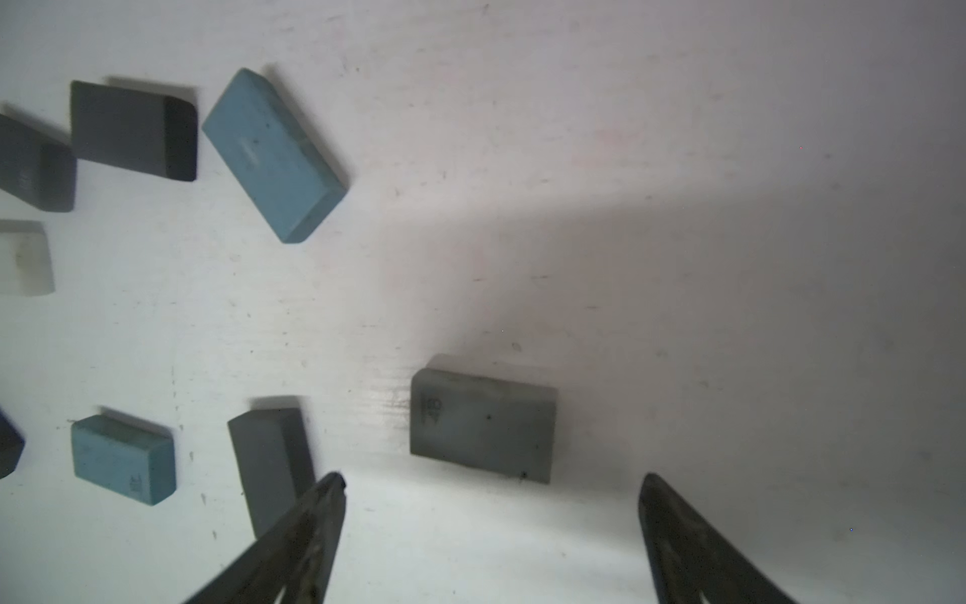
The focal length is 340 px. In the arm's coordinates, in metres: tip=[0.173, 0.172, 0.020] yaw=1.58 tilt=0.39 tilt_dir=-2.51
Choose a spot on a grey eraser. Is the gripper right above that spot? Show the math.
Grey eraser: at (484, 424)
Going straight down, the gripper lands at: (493, 477)
Offset right in the image: about -0.003 m
Offset up in the image: about 0.016 m
Image right, in the arm's axes = (cos(yaw), sin(yaw)) = (cos(1.58), sin(1.58)) = (-0.009, 1.000)
Image up, in the arm's axes = (-sin(yaw), cos(yaw)) = (-1.000, -0.009)
Move = offset right * image right + offset up * image up = -0.003 * (-0.009, 1.000) + 0.016 * (-1.000, -0.009) = (-0.016, -0.003) m
New position = tip + move = (0.173, 0.172) + (-0.016, -0.003) = (0.157, 0.169) m
Distance to move = sqrt((-0.016)^2 + (-0.003)^2) = 0.016 m
Lined up (within 0.02 m)? 0.016 < 0.02, so yes
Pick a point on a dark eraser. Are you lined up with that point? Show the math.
Dark eraser: at (270, 459)
Going straight down, the gripper lands at: (493, 477)
Offset right in the image: about -0.081 m
Offset up in the image: about -0.006 m (measured parallel to the ground, though from here the point appears above the landing spot)
Image right, in the arm's axes = (cos(yaw), sin(yaw)) = (cos(1.58), sin(1.58)) = (-0.009, 1.000)
Image up, in the arm's axes = (-sin(yaw), cos(yaw)) = (-1.000, -0.009)
Move = offset right * image right + offset up * image up = -0.081 * (-0.009, 1.000) + (-0.006) * (-1.000, -0.009) = (0.007, -0.081) m
New position = tip + move = (0.173, 0.172) + (0.007, -0.081) = (0.180, 0.091) m
Distance to move = sqrt(0.007^2 + (-0.081)^2) = 0.081 m
Lined up (within 0.02 m)? 0.081 >= 0.02, so no
